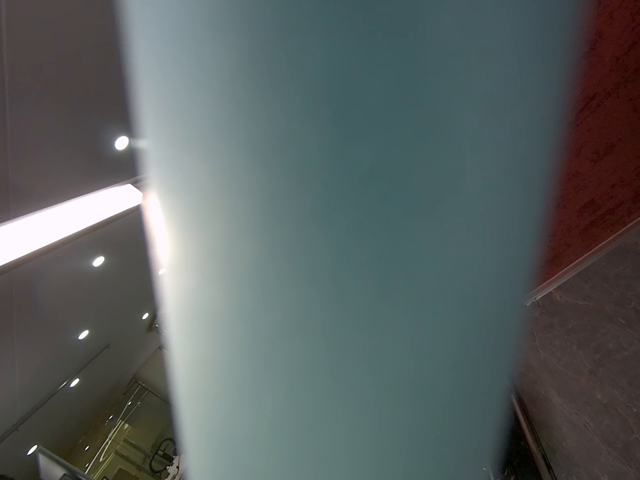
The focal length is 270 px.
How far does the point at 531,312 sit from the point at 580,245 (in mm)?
180

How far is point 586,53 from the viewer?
45.8 centimetres

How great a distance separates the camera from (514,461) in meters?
0.45

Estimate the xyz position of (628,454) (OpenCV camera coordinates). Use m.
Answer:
(0.398, 0.258, 0.351)

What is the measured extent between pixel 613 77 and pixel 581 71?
5.1 cm

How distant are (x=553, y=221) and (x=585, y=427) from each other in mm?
368

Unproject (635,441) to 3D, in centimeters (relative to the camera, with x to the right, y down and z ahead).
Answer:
(40.7, 24.2, 35.0)

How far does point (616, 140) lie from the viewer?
50.0cm

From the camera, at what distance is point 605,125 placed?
494mm

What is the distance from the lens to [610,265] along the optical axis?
1.621ft

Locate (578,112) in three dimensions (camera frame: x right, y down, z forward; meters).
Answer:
(0.481, -0.221, 0.495)

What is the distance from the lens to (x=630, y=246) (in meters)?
0.48

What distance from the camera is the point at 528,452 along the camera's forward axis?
0.44 meters

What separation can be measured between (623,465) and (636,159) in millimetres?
487

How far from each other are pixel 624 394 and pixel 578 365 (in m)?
0.07

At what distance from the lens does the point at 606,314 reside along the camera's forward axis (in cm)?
45.8

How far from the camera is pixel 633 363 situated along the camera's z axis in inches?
15.47
